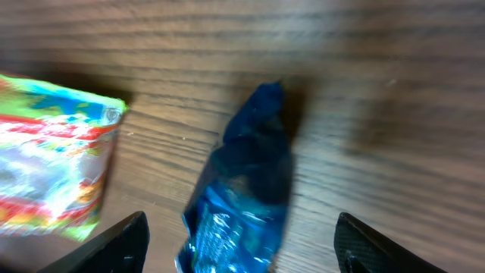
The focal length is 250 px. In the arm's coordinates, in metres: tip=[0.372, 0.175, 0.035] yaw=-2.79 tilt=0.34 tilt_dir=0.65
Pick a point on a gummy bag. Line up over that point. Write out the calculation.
Gummy bag: pixel (59, 120)
Spot straight below the gripper: (242, 219)
Error right in the picture ≈ -0.108 m
Error up in the picture ≈ 0.020 m
Picture right, in the arm's axes = (cos(yaw), sin(yaw)) = (cos(-2.79), sin(-2.79)) = (-0.939, -0.344)
Picture up, in the arm's axes = (-sin(yaw), cos(yaw)) = (0.344, -0.939)
Move = error right · picture right + error up · picture up = -0.108 · (-0.939, -0.344) + 0.020 · (0.344, -0.939) = (0.108, 0.018) m
Target = tip + move = (0.372, 0.175) + (0.108, 0.018) = (0.480, 0.193) m
Length of the move = √(0.108² + 0.018²) = 0.109 m
Lined up before the move (within 0.02 m)? 0.109 ≥ 0.02, so no
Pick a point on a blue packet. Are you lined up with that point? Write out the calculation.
Blue packet: pixel (256, 142)
Spot straight below the gripper: (242, 219)
Error right in the picture ≈ -0.001 m
Error up in the picture ≈ 0.023 m
Picture right, in the arm's axes = (cos(yaw), sin(yaw)) = (cos(-2.79), sin(-2.79)) = (-0.939, -0.344)
Picture up, in the arm's axes = (-sin(yaw), cos(yaw)) = (0.344, -0.939)
Move = error right · picture right + error up · picture up = -0.001 · (-0.939, -0.344) + 0.023 · (0.344, -0.939) = (0.009, -0.021) m
Target = tip + move = (0.372, 0.175) + (0.009, -0.021) = (0.381, 0.154) m
Length of the move = √(0.009² + (-0.021)²) = 0.023 m
Lined up (within 0.02 m)? 0.023 ≥ 0.02, so no
